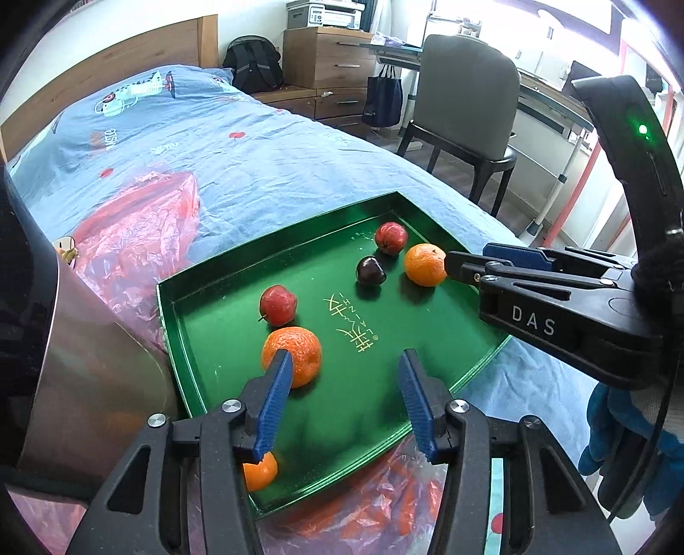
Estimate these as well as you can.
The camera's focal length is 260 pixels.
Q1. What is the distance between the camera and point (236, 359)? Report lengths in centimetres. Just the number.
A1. 20.3

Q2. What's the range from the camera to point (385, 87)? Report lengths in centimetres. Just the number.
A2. 117.7

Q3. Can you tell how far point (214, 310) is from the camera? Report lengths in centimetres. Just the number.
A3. 22.8

